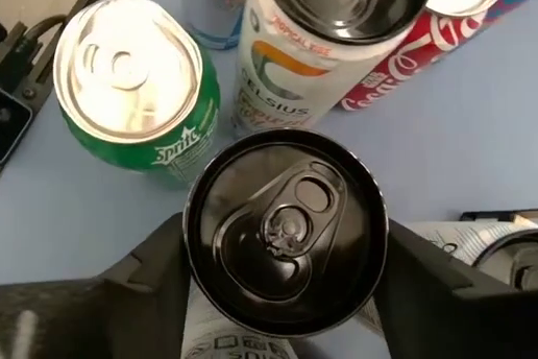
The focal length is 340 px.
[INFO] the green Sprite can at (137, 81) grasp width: 62mm
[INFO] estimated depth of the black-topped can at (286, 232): 90mm
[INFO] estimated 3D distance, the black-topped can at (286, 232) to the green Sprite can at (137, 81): 74mm
